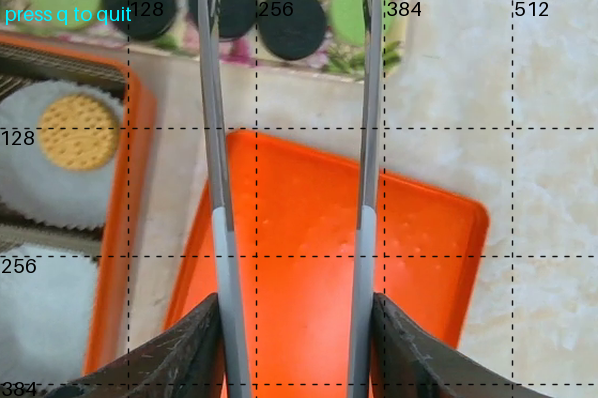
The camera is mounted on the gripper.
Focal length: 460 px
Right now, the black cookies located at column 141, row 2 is 24.7 cm from the gripper tips.
